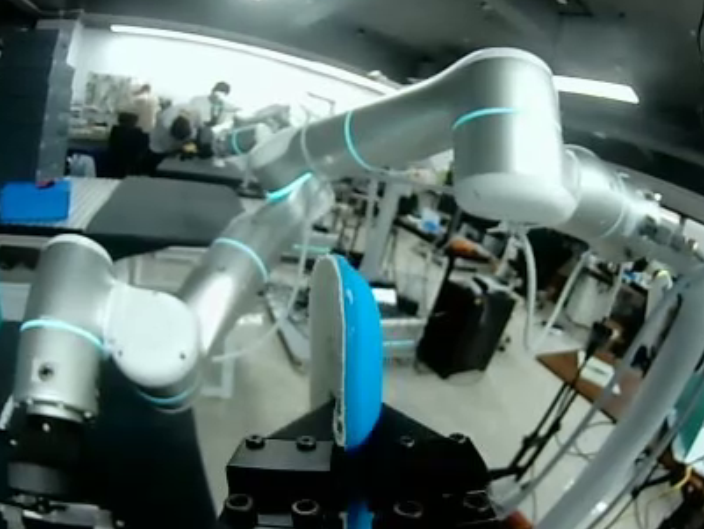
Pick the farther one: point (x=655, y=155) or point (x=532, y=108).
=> Point (x=655, y=155)
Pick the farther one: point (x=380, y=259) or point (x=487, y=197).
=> Point (x=380, y=259)
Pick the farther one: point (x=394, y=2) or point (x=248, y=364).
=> Point (x=394, y=2)
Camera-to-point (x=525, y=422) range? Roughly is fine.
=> 6 feet
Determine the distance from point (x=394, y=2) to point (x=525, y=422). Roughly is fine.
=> 14 feet
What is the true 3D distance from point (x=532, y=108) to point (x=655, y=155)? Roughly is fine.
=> 17 feet
